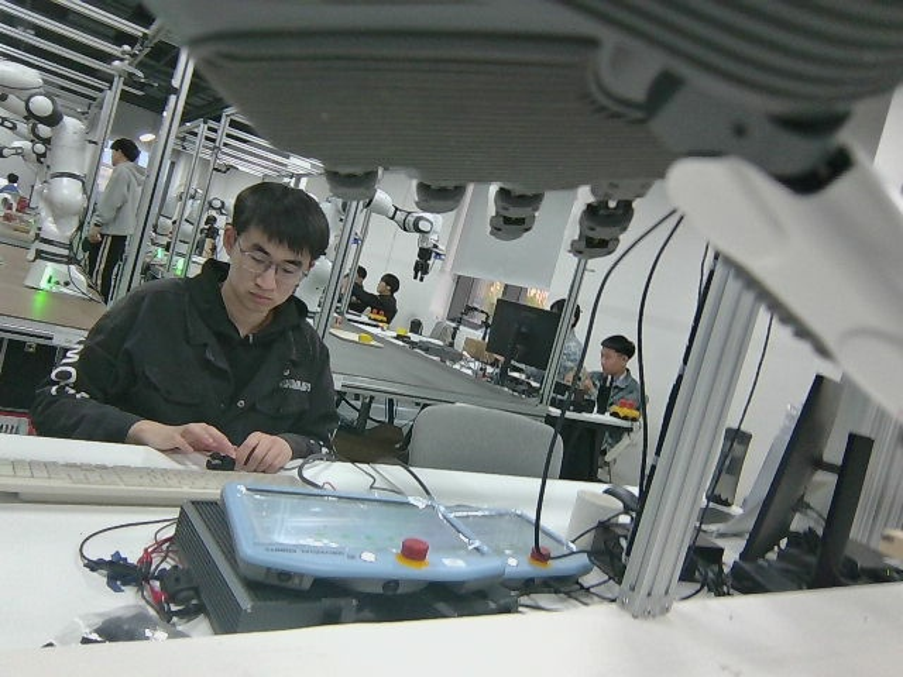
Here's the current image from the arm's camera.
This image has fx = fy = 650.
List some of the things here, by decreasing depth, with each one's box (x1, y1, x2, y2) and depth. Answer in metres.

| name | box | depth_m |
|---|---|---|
| gray chair | [408, 403, 563, 478] | 1.539 |
| black computer monitor | [808, 433, 873, 588] | 1.225 |
| white cup | [566, 489, 624, 550] | 1.162 |
| white keyboard | [0, 458, 302, 506] | 0.815 |
| clear plastic bag | [45, 605, 188, 646] | 0.615 |

